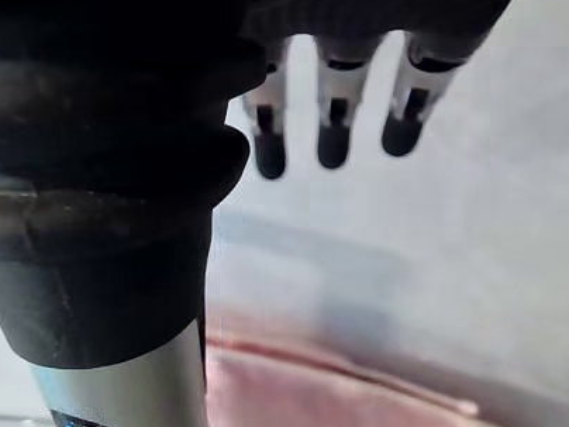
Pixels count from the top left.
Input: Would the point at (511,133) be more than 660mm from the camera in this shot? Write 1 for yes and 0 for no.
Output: 0
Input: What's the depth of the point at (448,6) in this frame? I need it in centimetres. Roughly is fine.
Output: I'd say 9cm.
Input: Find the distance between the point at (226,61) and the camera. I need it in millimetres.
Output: I'd say 59mm.
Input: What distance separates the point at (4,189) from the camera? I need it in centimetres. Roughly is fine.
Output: The depth is 5cm.
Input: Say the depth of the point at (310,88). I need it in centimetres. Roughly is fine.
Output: It's about 32cm away.
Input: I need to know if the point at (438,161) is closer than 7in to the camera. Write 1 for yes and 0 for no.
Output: 0
